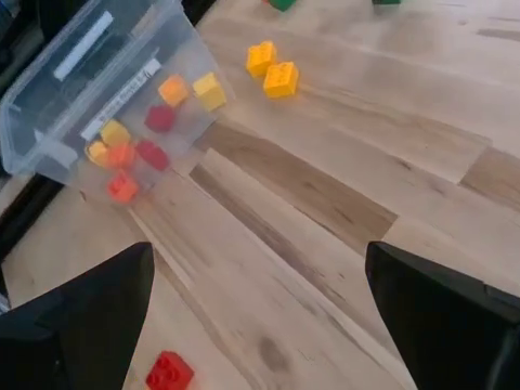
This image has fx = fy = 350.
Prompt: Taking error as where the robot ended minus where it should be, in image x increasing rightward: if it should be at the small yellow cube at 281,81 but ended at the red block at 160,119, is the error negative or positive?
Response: negative

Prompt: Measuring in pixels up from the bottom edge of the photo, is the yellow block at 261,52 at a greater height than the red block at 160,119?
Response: yes

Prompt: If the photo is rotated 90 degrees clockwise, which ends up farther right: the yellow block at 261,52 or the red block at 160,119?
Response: the yellow block

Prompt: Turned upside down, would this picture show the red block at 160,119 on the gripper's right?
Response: yes

